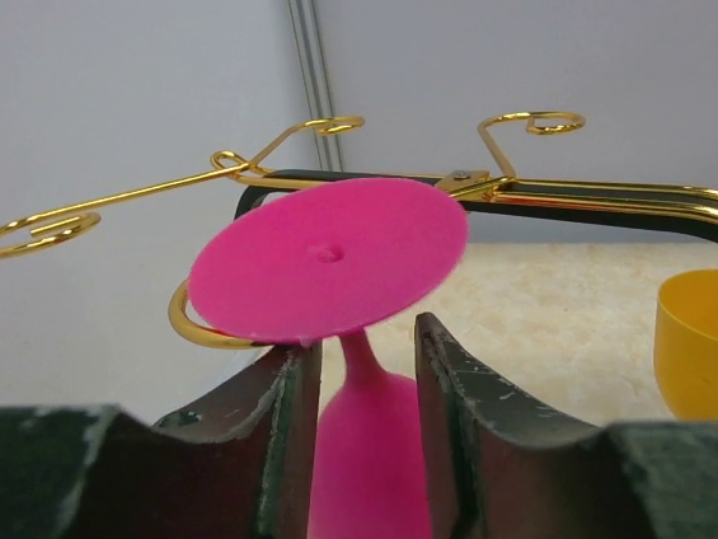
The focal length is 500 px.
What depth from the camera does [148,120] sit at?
1.518 ft

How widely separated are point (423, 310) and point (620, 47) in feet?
1.391

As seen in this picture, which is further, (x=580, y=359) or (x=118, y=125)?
(x=580, y=359)

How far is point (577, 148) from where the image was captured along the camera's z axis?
0.701 metres

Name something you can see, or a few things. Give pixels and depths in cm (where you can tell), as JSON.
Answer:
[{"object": "bowl", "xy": [366, 463], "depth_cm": 14.6}, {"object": "wine glass rack", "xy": [589, 192]}]

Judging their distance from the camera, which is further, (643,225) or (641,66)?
(641,66)

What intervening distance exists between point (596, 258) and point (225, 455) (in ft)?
2.273

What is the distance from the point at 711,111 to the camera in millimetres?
628

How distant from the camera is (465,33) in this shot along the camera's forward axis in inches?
26.45

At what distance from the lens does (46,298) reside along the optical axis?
37.3 cm

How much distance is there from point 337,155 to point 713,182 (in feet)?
1.792

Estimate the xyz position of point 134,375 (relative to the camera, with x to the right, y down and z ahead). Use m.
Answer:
(-0.204, 0.096, 0.453)

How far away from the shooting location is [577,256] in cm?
67.4

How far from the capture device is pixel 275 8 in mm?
673

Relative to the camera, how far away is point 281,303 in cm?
11.3

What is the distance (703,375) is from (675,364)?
0.053 ft

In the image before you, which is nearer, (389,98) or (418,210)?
(418,210)

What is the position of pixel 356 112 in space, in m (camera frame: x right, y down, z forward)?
(-0.004, -0.247, 0.777)
